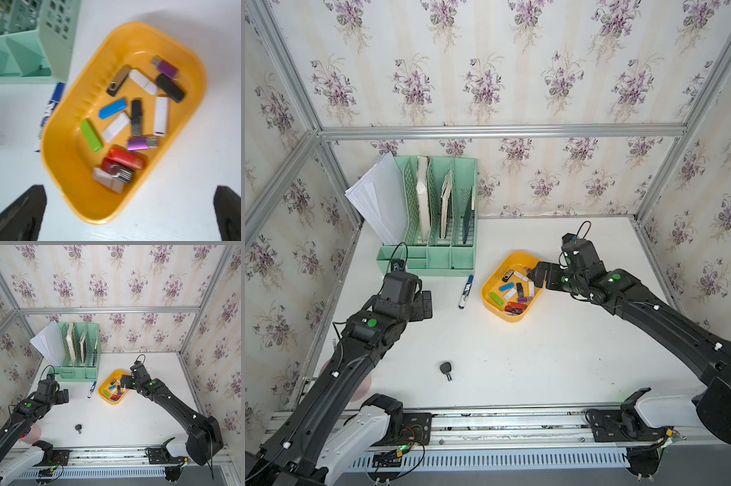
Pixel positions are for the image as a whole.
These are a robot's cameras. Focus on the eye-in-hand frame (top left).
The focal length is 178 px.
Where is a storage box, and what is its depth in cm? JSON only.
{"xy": [63, 151], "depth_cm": 30.1}
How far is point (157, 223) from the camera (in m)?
0.248
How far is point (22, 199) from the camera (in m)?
0.083
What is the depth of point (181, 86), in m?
0.276
